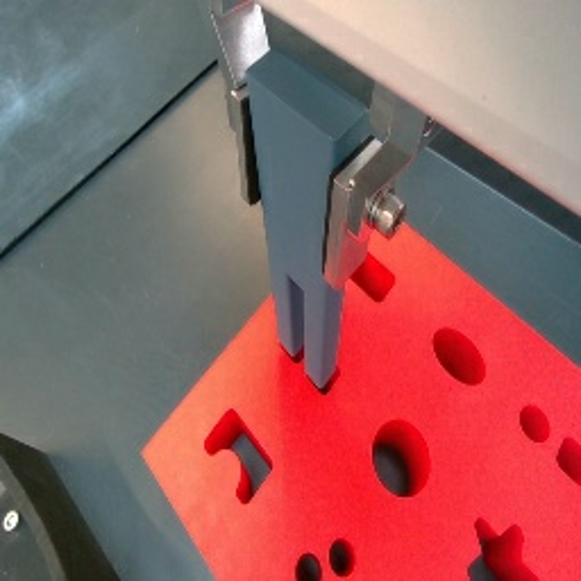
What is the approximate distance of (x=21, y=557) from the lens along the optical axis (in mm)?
247

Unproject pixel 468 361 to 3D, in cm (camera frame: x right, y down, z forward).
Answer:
(13.4, 3.9, 25.5)

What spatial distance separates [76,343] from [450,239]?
356 mm

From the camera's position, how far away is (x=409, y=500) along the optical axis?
8.25 inches

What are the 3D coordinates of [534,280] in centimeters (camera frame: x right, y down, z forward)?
(22.8, -0.7, 31.9)

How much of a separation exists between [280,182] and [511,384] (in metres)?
0.20

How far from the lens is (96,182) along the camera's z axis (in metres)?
0.39

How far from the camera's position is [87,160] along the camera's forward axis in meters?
0.39

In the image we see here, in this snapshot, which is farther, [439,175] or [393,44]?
[439,175]

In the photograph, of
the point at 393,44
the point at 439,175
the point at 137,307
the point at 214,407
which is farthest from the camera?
the point at 439,175

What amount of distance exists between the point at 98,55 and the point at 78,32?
0.94 inches

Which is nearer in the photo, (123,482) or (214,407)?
(214,407)

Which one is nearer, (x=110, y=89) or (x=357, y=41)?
(x=357, y=41)

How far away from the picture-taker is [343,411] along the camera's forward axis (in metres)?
0.23

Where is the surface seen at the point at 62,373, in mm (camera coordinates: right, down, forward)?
(-193, 54, 306)

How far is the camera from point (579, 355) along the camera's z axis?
0.29 metres

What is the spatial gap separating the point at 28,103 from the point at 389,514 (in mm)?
435

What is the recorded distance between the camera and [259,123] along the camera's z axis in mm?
127

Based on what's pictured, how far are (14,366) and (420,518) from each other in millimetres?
339

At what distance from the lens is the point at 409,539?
0.20m

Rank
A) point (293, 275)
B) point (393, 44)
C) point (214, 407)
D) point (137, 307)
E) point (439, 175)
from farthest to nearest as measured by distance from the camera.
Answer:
point (439, 175)
point (137, 307)
point (214, 407)
point (293, 275)
point (393, 44)

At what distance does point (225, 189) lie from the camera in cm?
37.8

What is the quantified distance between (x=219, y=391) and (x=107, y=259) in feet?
0.61
